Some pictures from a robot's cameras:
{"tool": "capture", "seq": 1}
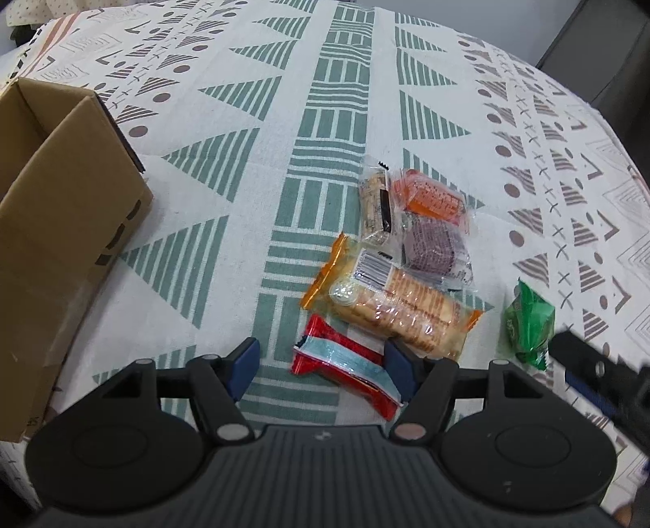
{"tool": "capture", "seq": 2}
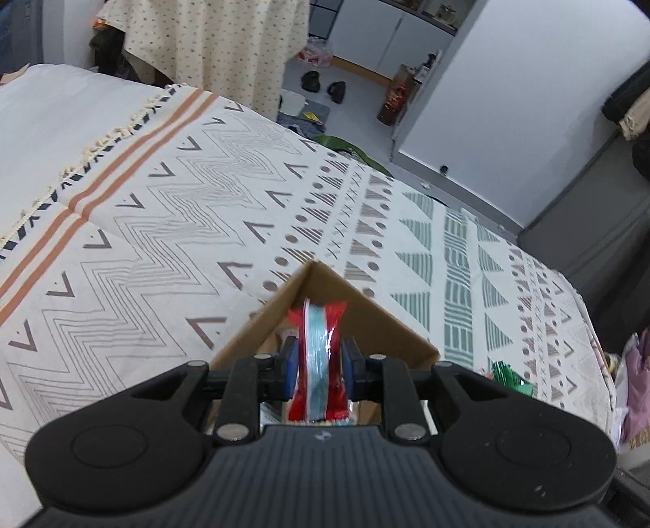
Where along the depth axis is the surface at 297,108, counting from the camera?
The camera is 149.5 centimetres from the surface at 297,108.
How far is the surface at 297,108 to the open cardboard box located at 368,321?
I get 154.4 centimetres.
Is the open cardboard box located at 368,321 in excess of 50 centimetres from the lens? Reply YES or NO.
NO
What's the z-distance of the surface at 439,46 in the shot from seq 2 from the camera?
Estimated at 176.1 centimetres.
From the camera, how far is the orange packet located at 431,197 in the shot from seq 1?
Roughly 18.9 centimetres from the viewpoint.
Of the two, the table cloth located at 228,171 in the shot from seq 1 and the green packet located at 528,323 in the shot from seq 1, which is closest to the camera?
The green packet is nearer.
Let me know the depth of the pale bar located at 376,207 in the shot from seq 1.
18.6 centimetres from the camera.
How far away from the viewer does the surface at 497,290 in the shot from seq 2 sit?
The depth is 49.5 centimetres.
